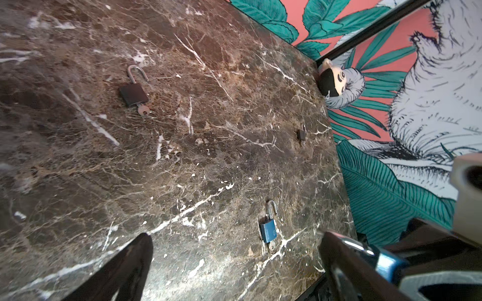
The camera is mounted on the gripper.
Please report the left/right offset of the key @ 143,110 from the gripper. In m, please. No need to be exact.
left: 0.14

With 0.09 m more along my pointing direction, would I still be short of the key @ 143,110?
yes

